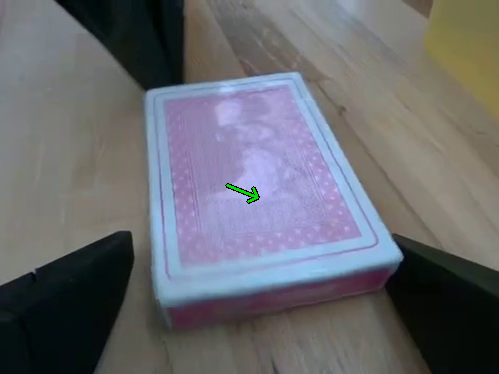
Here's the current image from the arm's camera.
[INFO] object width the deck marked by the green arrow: 6.3 centimetres
